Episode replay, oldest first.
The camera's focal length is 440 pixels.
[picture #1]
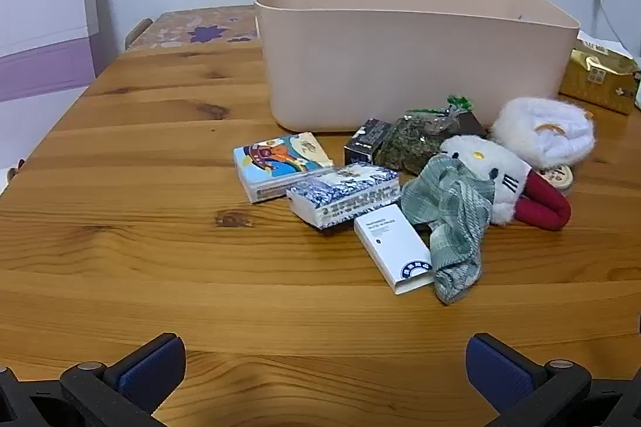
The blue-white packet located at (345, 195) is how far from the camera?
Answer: 27.4 cm.
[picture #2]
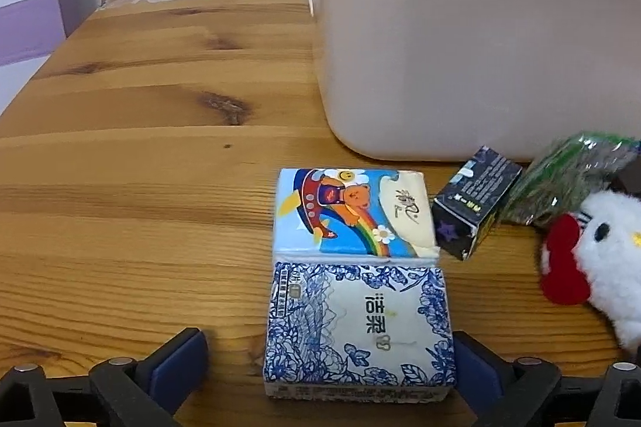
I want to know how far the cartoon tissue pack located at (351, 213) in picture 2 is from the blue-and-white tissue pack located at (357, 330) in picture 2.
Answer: 5.1 cm.
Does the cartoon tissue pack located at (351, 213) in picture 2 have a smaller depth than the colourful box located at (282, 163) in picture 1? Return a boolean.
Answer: True
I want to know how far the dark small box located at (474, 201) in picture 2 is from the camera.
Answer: 18.0 cm.
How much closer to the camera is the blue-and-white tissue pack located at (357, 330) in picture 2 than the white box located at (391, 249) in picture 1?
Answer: 11.9 cm.
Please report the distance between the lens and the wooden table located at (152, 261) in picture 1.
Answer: 27.5 cm.
